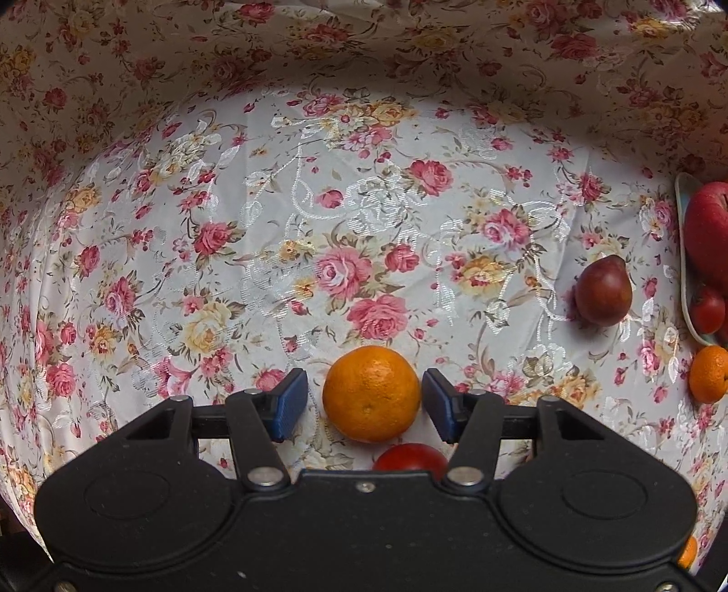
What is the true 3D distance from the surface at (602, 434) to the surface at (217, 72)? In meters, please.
A string stretched from the surface at (602, 434) to the surface at (217, 72) would measure 0.327 m.
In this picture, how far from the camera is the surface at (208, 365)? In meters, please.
The depth of the surface at (208, 365) is 0.169 m.
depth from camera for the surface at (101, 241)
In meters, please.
From the viewpoint of this photo, the surface at (101, 241) is 0.192 m away.
